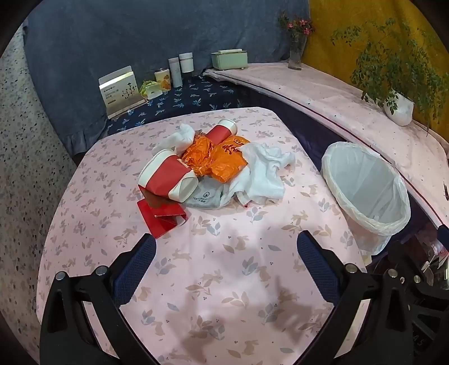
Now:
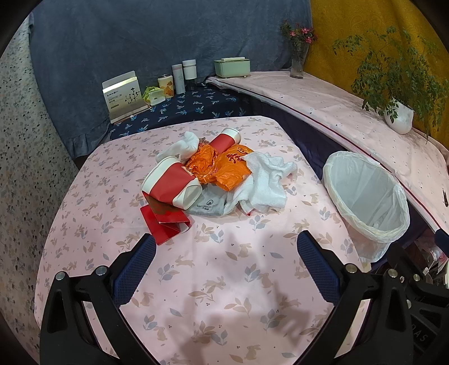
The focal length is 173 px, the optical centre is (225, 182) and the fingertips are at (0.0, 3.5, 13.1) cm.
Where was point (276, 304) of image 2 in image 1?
[274, 298]
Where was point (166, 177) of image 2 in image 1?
[162, 170]
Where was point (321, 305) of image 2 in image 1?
[320, 300]
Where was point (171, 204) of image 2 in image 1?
[167, 197]
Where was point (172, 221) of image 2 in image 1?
[168, 214]
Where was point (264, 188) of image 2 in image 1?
[261, 179]
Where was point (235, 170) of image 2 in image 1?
[231, 161]
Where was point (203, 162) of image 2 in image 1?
[199, 154]
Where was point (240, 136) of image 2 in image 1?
[236, 127]
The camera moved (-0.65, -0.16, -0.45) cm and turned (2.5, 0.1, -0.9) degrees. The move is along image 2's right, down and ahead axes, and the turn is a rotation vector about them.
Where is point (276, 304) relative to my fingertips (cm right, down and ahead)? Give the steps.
Match in image 1: (274, 298)
Lens distortion: too large to triangulate
Depth ≈ 17.9 cm
Right of the camera ≈ 6.8 cm
Down from the camera ≈ 16.1 cm
From the fingertips = (right, down, depth) - fingertips = (6.8, 16.1, 17.9) - (0.0, 3.5, 13.1) = (6.8, 12.6, 4.8) cm
Between the fingers? no
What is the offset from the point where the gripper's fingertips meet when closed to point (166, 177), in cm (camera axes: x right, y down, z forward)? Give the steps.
Match in image 1: (162, 170)
Lens distortion: small
With the camera's turn undone = (162, 170) rotated by (-2.5, -0.1, 0.9) degrees = (162, 177)
Shift in x = 162 - 166 = -4 px, too small to triangulate
Depth ≈ 28.0 cm
Right of the camera ≈ -10.0 cm
Down from the camera ≈ -0.8 cm
From the fingertips = (right, down, depth) - fingertips = (-10.0, -0.8, 28.0) - (0.0, 3.5, 13.1) = (-10.0, -4.3, 14.9) cm
Between the fingers? no
